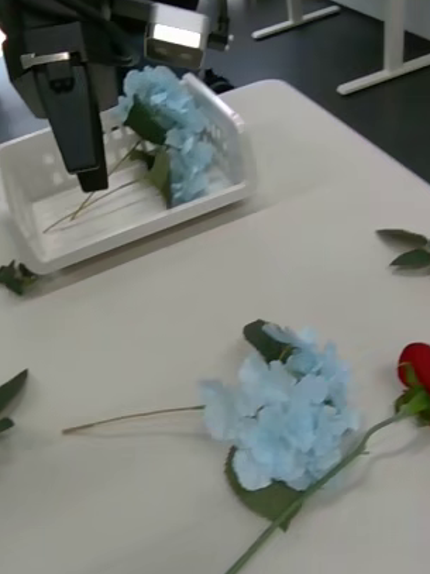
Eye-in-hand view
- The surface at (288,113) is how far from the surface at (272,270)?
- About 0.457 m apart.
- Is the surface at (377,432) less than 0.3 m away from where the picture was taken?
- no
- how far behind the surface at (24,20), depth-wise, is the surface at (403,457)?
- by 0.157 m
